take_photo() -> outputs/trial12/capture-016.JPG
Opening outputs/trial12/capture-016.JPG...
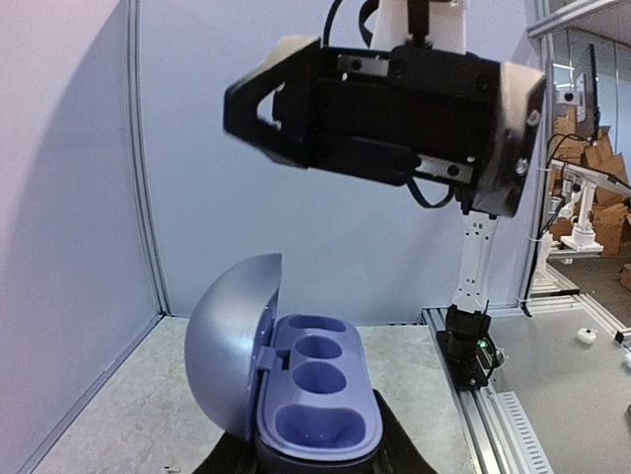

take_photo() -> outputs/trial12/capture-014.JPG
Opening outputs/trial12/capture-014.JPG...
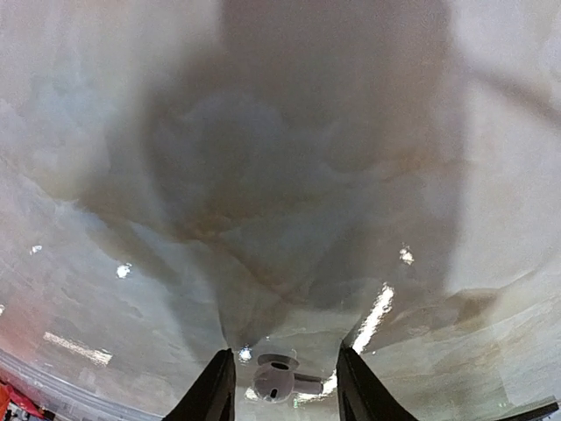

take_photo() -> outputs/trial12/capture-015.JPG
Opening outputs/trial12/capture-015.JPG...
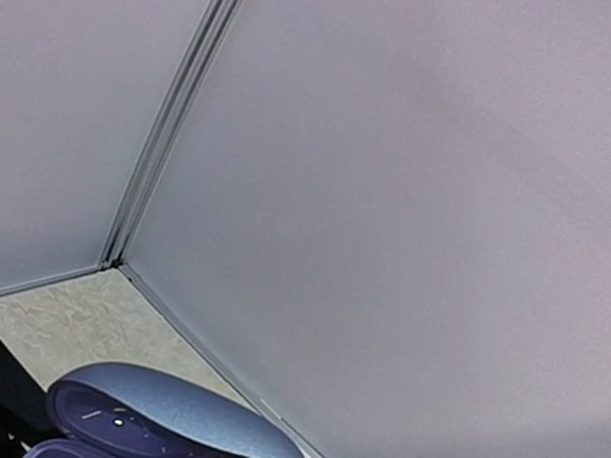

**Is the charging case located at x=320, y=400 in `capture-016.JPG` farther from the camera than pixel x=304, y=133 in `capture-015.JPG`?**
No

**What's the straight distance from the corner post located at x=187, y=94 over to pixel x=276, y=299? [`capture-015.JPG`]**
Approximately 33.8 centimeters

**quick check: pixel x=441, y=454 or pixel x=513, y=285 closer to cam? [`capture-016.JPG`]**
Pixel x=441, y=454

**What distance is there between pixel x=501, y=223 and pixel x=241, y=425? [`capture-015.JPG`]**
Approximately 51.1 centimeters

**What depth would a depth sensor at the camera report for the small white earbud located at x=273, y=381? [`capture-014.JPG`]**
Approximately 9.5 centimeters

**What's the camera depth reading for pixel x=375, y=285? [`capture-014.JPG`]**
Approximately 7.3 centimeters

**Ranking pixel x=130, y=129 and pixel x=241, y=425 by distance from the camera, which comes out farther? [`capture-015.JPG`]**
Pixel x=130, y=129

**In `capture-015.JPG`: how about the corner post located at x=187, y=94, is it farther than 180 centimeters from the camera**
No

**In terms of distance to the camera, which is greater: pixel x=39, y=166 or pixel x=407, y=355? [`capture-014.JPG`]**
Pixel x=407, y=355

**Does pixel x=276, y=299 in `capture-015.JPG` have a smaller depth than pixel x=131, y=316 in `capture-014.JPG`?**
No

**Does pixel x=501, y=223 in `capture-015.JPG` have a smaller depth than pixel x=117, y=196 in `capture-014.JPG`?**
No

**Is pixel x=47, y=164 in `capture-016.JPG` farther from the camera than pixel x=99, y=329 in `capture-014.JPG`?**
Yes

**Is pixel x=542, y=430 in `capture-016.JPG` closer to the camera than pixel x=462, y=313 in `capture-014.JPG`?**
No

